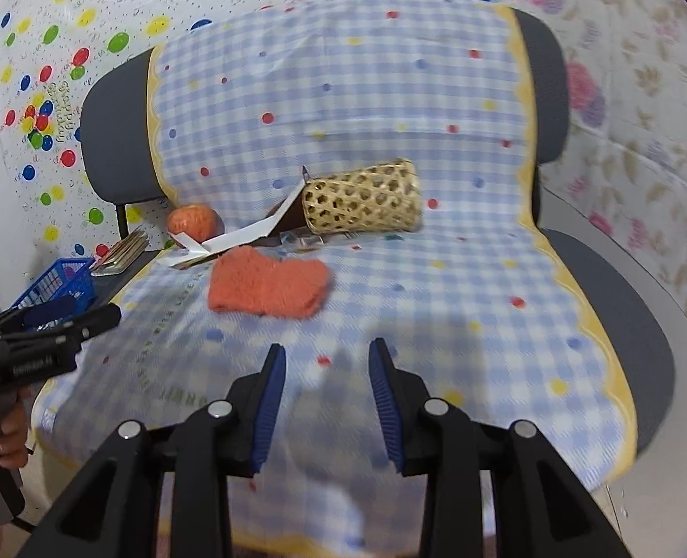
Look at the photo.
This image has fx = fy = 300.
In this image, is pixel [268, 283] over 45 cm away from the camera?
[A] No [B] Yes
A

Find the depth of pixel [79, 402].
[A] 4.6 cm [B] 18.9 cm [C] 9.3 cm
B

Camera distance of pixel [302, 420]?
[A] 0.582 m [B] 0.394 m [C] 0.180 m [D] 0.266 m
C

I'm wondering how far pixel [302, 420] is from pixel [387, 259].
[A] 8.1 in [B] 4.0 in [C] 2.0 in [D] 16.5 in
A

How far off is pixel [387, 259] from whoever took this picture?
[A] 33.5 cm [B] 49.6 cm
A

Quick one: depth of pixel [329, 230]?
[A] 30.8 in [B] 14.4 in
B

